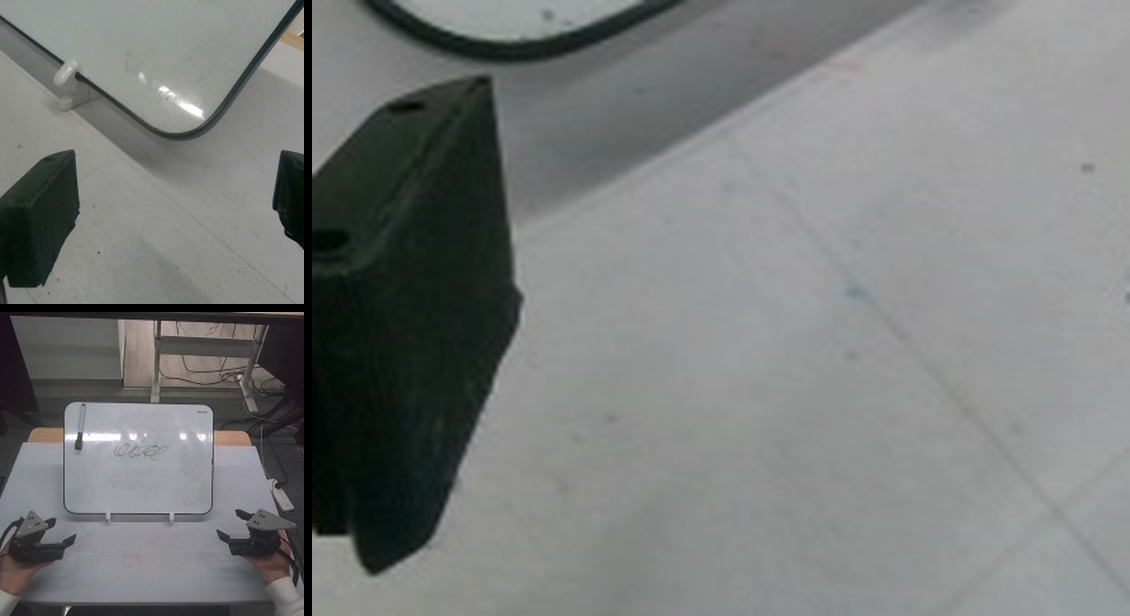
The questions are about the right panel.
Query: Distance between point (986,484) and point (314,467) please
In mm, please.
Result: Around 106mm.
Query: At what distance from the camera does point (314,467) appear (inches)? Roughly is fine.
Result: That's 3in.
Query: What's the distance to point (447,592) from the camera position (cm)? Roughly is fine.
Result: 15cm or so.
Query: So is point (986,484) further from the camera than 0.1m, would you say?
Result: yes
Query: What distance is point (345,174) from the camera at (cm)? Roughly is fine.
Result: 9cm.
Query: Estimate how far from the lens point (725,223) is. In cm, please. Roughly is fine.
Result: About 18cm.
